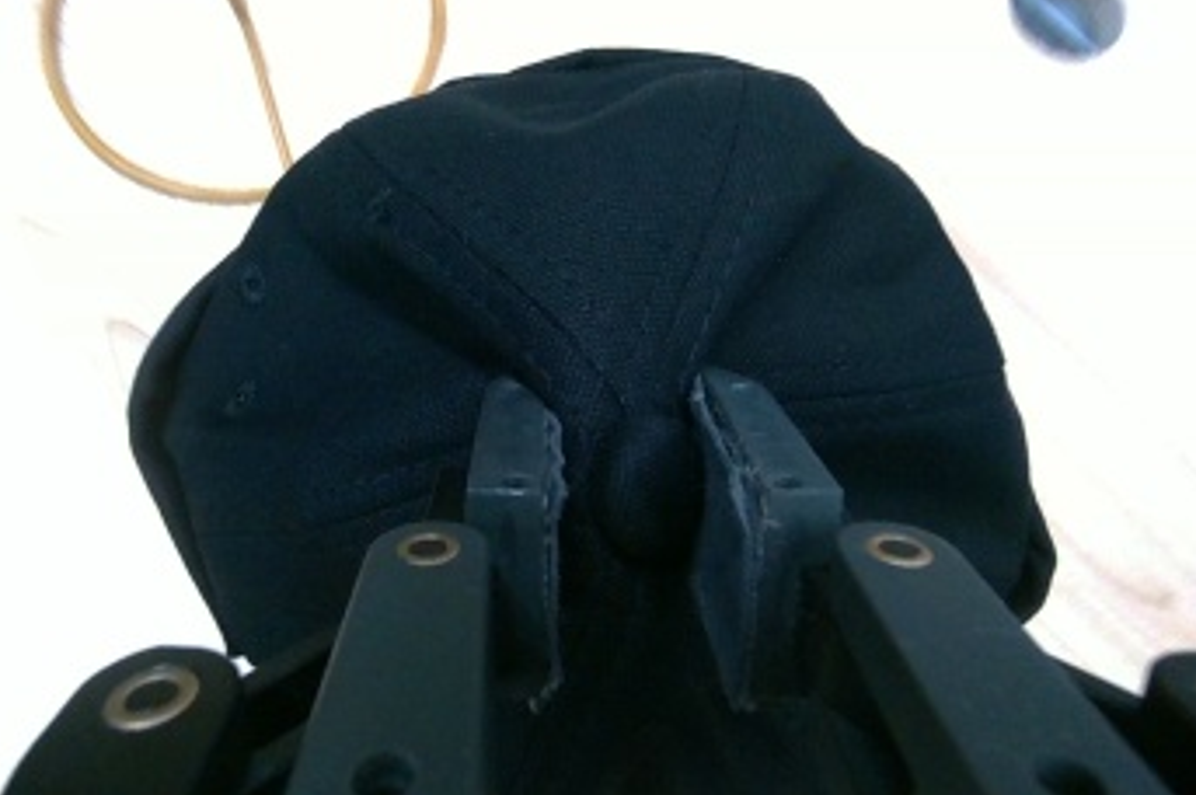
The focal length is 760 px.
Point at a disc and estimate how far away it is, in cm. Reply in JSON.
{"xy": [1068, 8], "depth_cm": 31.9}
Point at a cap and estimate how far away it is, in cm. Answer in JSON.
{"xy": [604, 256], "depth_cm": 10.7}
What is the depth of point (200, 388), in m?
0.134
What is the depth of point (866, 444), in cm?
11.9
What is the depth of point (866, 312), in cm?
12.5
